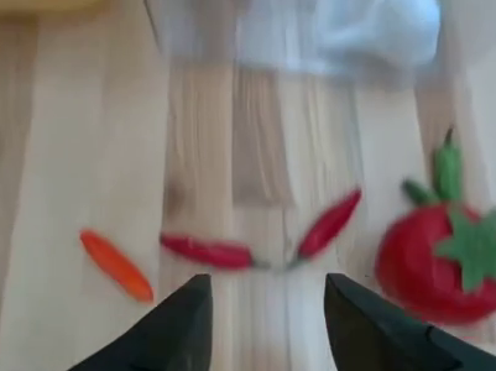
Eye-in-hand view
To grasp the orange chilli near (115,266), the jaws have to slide left.
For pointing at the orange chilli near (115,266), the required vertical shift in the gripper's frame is down.
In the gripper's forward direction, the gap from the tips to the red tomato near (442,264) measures 0.078 m.
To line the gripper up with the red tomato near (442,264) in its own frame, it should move 0.091 m to the right and 0.029 m down.
